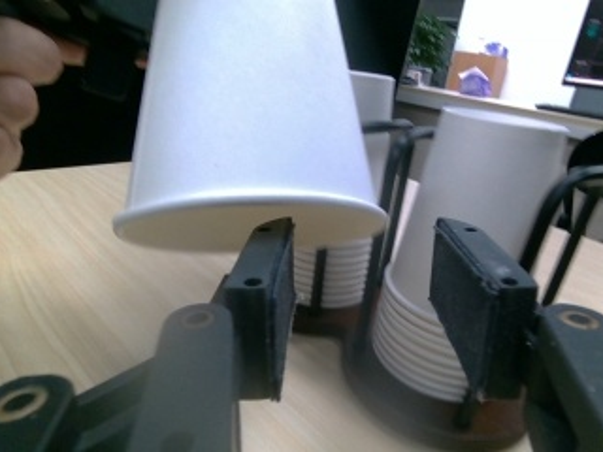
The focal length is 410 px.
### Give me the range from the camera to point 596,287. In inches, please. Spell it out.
Fourteen inches

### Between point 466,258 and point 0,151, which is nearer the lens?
Point 466,258

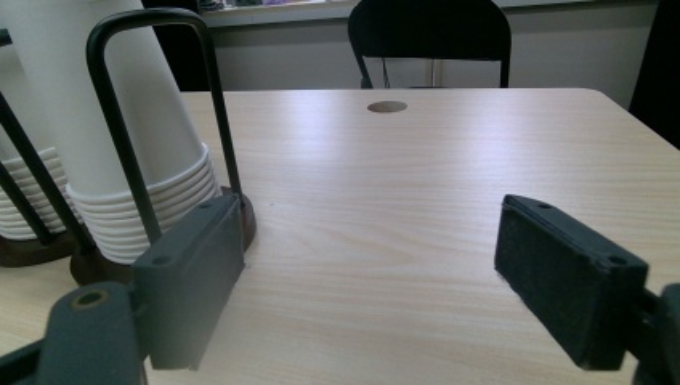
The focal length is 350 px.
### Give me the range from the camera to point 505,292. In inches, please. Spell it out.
Seven inches

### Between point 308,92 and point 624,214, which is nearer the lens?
Point 624,214

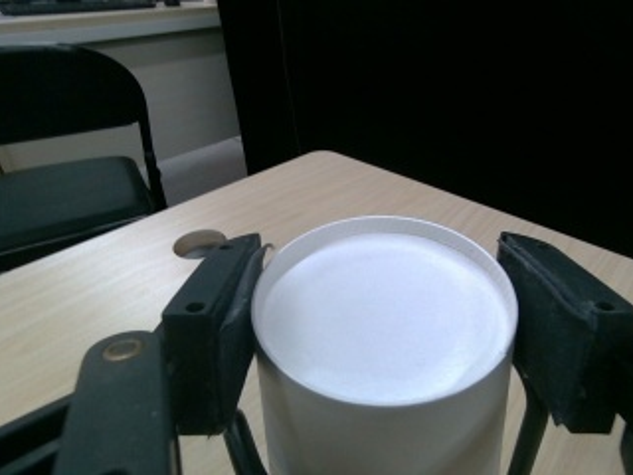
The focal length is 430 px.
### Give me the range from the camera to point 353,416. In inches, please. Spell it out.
Three inches

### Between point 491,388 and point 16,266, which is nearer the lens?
Point 491,388

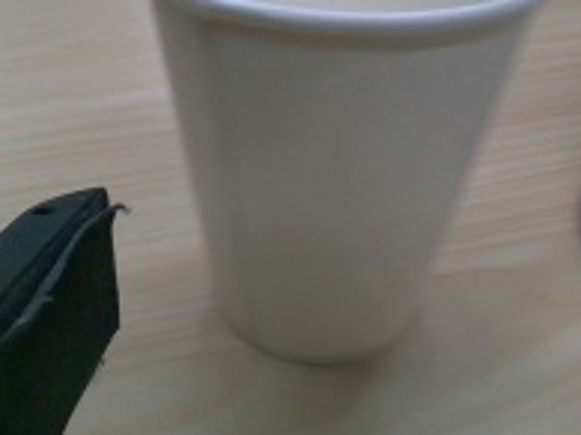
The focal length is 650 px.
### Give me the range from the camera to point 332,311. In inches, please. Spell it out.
Five inches

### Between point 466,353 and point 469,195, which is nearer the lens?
Point 466,353

